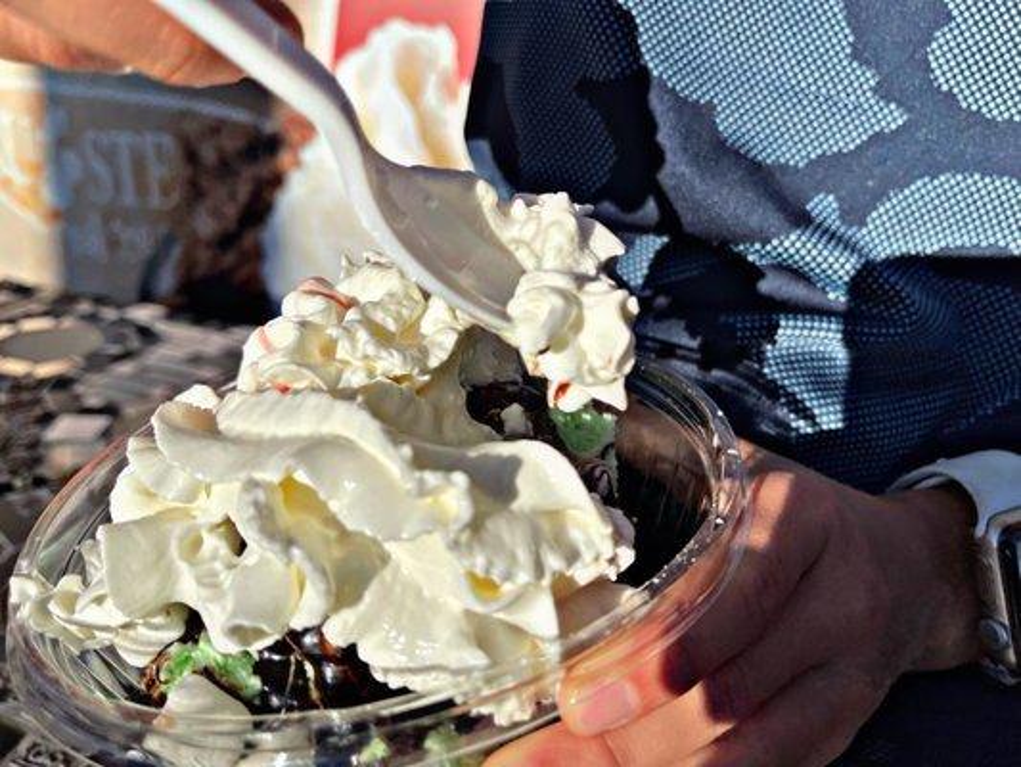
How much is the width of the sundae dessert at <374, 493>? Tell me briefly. Something like 11.5 cm.
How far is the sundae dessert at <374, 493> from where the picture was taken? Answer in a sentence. That's 32.7 cm.
